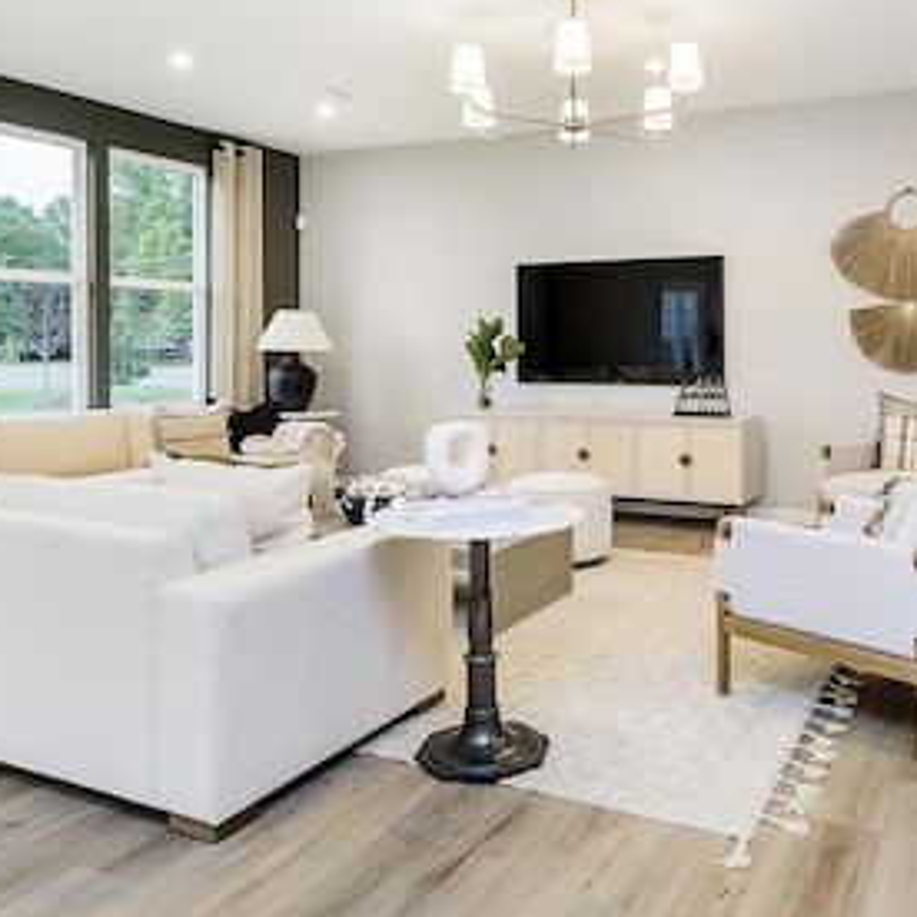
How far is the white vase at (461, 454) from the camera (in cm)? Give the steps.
Edges: (457, 420), (457, 496)
Physical size ≈ 22.9 cm
Size in pixels = 496 - 420 = 76 px
Focal length ≈ 950 px
Distance from the camera = focal length * physical size / size in pixels = 950 * 22.9 / 76 = 286.2 cm
